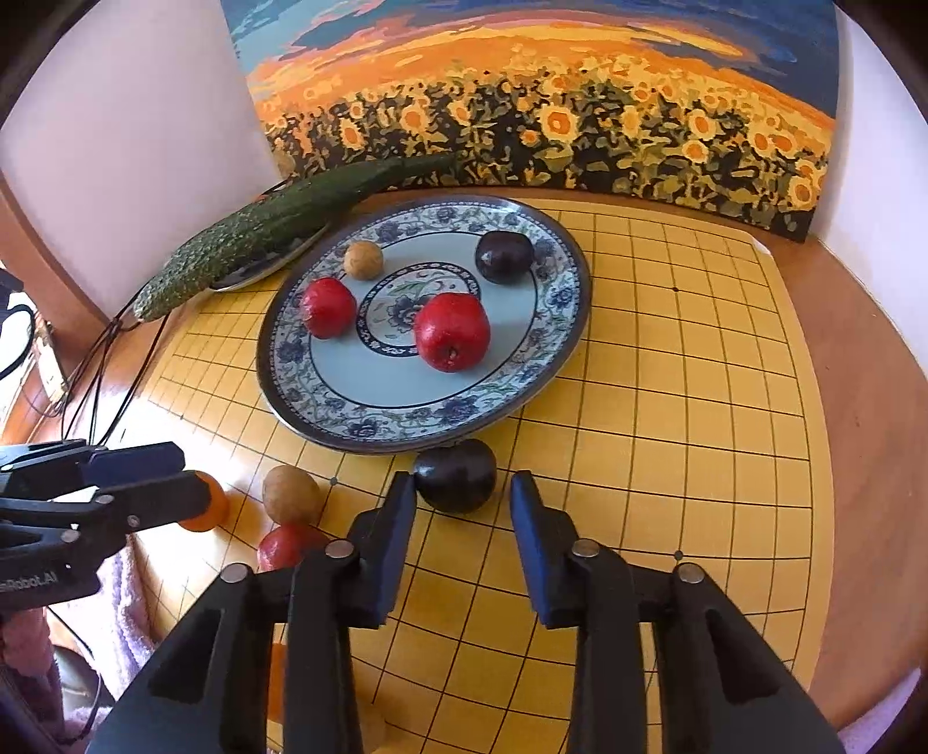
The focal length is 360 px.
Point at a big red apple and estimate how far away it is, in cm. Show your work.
Pixel: (453, 331)
Edges: (444, 293), (460, 371)
Apparent size = √((460 − 444)² + (371 − 293)²) = 80 px
Physical size ≈ 3.2 cm
Distance from the camera = focal length × physical size / apparent size = 360 × 3.2 / 80 = 14.4 cm
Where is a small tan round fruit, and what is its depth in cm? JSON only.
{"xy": [363, 260], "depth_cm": 18.3}
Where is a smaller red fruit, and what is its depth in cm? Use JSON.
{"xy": [328, 308], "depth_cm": 16.0}
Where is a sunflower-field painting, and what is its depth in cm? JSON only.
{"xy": [551, 105], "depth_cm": 18.3}
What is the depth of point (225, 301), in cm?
24.1
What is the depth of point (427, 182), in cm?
26.5
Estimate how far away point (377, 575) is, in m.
0.071
